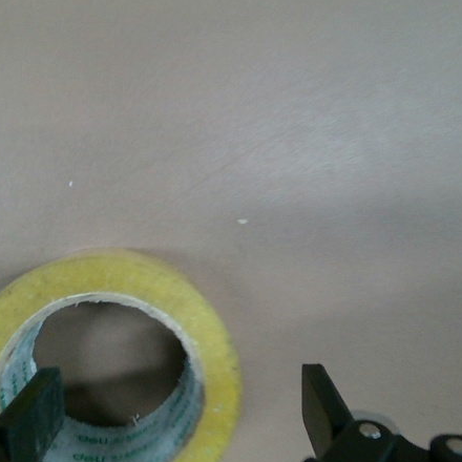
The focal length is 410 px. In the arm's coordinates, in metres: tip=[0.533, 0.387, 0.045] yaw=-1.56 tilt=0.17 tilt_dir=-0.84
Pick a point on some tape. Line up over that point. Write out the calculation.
Tape: at (182, 439)
Spot straight below the gripper: (177, 344)
Gap right in the picture ~ 0.000 m
Gap up in the picture ~ -0.029 m
Picture right, in the arm's axes = (cos(yaw), sin(yaw)) = (cos(-1.56), sin(-1.56)) = (0.011, -1.000)
Picture up, in the arm's axes = (-sin(yaw), cos(yaw)) = (1.000, 0.011)
Move = gap right * picture right + gap up * picture up = 0.000 * (0.011, -1.000) + (-0.029) * (1.000, 0.011) = (-0.029, 0.000) m
New position = tip + move = (0.533, 0.387) + (-0.029, 0.000) = (0.504, 0.387) m
Distance to move = sqrt((-0.029)**2 + 0.000**2) = 0.029 m
Lined up to begin with (within 0.02 m)? 0.029 >= 0.02, so no
